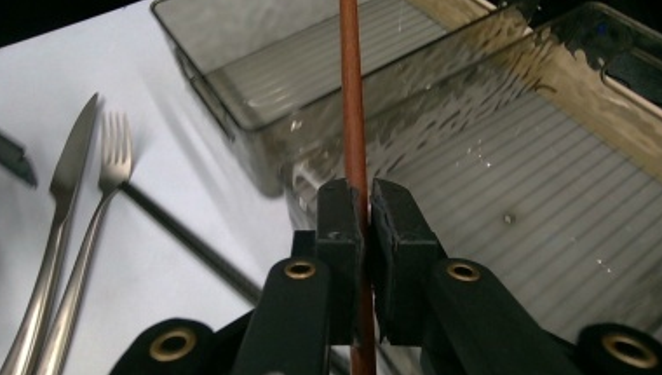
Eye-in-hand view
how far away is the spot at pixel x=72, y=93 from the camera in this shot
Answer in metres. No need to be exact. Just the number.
0.33

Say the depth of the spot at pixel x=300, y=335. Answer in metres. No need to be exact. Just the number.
0.05

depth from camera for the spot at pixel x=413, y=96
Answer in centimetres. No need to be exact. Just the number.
22

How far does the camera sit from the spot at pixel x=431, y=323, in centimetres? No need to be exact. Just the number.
7

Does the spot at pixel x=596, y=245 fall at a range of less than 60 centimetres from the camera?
Yes

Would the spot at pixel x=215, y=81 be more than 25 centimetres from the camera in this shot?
Yes

